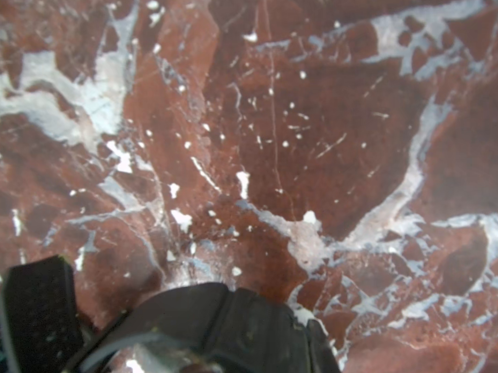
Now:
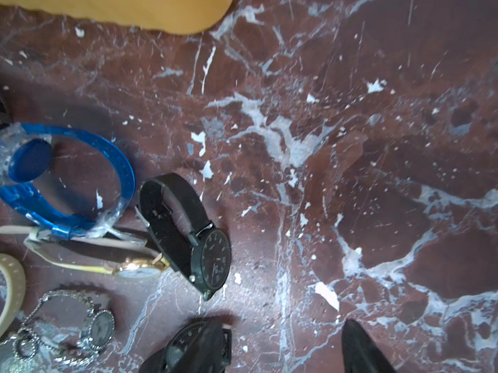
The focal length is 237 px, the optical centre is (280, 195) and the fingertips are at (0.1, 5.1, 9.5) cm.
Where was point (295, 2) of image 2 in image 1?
out of view
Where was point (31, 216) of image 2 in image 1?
out of view
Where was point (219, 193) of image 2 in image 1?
[20, 254]
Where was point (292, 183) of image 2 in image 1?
[124, 166]
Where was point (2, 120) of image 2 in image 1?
out of view
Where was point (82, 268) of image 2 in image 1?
out of view
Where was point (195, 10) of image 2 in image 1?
out of view
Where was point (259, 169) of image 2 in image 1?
[56, 176]
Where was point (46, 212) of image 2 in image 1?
out of view
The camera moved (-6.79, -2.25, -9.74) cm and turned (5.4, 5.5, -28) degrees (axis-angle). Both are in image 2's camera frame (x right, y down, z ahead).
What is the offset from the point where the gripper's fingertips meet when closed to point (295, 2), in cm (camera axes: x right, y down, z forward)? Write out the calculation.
Match in image 1: out of view, so can't triangulate
Depth by eye ~ 17.5 cm
Right of the camera ~ 1.1 cm
Down from the camera ~ -13.4 cm
Offset = (right, down, depth) - fingertips = (1.1, -13.4, 17.5) - (0.1, 5.1, 9.5) = (1.0, -18.5, 8.0) cm
If I closed now, would that point be between the fingertips? no
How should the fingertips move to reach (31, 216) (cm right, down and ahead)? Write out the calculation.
Match in image 1: out of view, so can't triangulate
Depth by eye ~ 15.6 cm
Right of the camera = (x - centre x) * depth / focal length = (31 - 280) * 15.6 / 237 = -16.4 cm
Down from the camera = (y - centre y) * depth / focal length = (216 - 195) * 15.6 / 237 = 1.4 cm
Offset = (right, down, depth) - fingertips = (-16.4, 1.4, 15.6) - (0.1, 5.1, 9.5) = (-16.5, -3.7, 6.1) cm
If I closed now, would that point be between the fingertips? no
